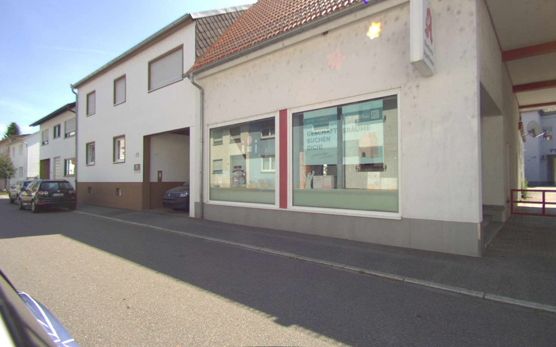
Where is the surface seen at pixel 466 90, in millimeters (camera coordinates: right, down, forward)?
(3609, -1484, 5393)

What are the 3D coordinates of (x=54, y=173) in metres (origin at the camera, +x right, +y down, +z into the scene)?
(-18.07, 0.10, 23.85)

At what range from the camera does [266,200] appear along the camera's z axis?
856 centimetres

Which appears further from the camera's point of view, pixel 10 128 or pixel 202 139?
pixel 10 128

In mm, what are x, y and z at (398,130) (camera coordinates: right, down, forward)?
(2595, -861, 6038)

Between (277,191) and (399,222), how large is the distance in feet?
11.0

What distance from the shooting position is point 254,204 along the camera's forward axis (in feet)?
28.9

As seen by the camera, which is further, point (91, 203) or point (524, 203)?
point (91, 203)

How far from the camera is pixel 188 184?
528 inches

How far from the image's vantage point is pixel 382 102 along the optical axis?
21.2ft

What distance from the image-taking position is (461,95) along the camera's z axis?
5.41m

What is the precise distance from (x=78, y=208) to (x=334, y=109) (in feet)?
51.5

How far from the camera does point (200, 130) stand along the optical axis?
34.7 feet

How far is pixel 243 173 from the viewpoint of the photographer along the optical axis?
990 centimetres

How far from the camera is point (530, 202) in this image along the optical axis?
28.0ft

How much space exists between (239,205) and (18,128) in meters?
70.6

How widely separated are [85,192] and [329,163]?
16.7 metres

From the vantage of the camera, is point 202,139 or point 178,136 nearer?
point 202,139

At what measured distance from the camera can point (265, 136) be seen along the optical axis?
1249cm

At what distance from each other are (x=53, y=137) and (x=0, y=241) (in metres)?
20.8

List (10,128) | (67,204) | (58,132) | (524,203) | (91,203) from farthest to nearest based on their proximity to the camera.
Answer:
(10,128)
(58,132)
(91,203)
(67,204)
(524,203)

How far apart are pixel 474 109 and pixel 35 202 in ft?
56.2

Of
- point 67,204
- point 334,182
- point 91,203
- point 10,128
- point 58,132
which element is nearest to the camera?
point 334,182
